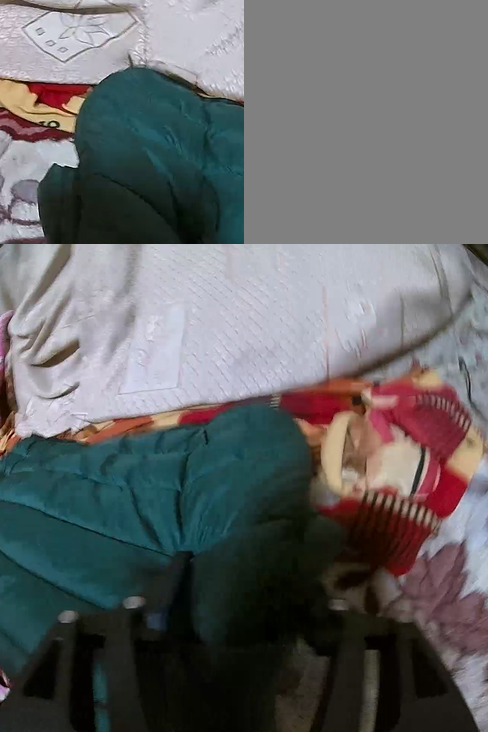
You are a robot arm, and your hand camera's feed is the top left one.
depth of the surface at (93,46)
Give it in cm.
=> 32 cm
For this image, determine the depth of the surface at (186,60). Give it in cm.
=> 31 cm
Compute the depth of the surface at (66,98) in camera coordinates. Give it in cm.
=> 28 cm
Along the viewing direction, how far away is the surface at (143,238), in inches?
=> 3 in
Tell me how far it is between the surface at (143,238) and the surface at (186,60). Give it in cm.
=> 26 cm
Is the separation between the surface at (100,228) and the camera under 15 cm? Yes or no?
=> yes
